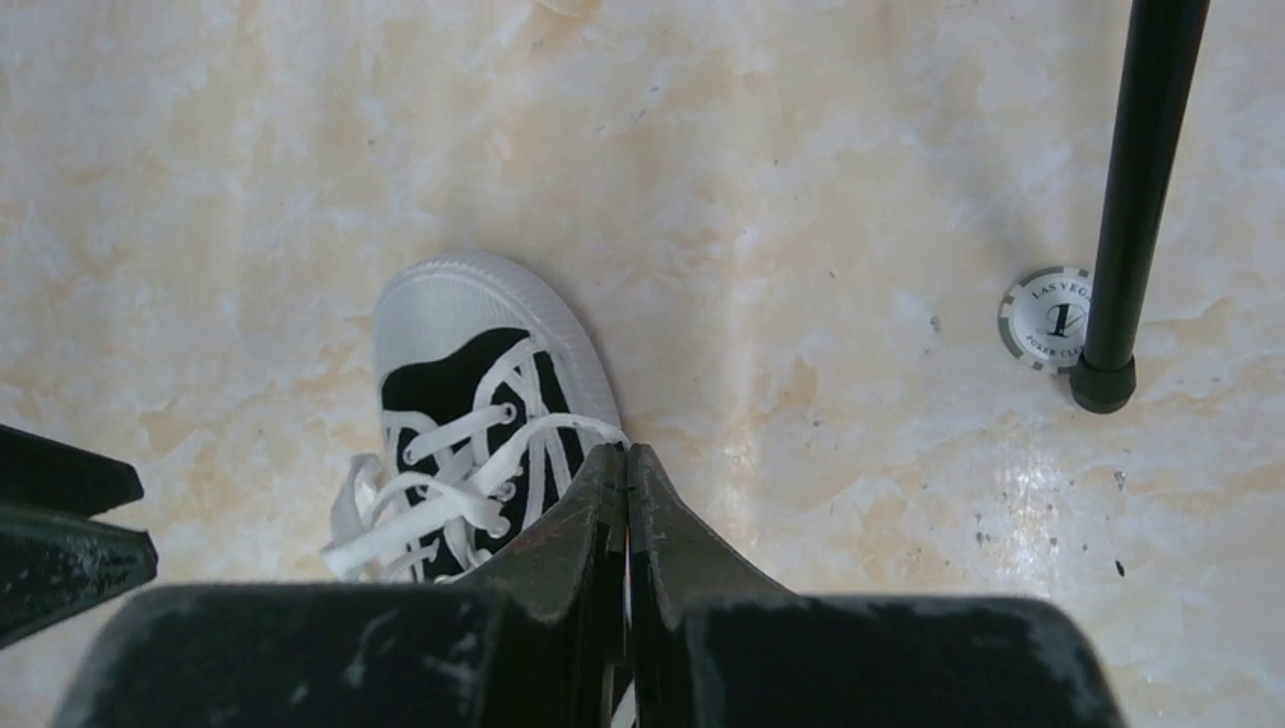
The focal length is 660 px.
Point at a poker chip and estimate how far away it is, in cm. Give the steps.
Pixel: (1046, 299)
Edge pixels: (1035, 369), (1050, 266)
Span in the image = √((1050 − 1035)² + (369 − 266)²) = 104 px
Real span ≈ 3.9 cm
Distance = focal length × real span / span in the image = 660 × 3.9 / 104 = 24.8 cm
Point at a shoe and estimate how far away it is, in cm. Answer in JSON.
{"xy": [497, 417], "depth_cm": 25.6}
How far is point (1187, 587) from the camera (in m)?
0.227
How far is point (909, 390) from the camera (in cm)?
25.7
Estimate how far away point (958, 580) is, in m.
0.248
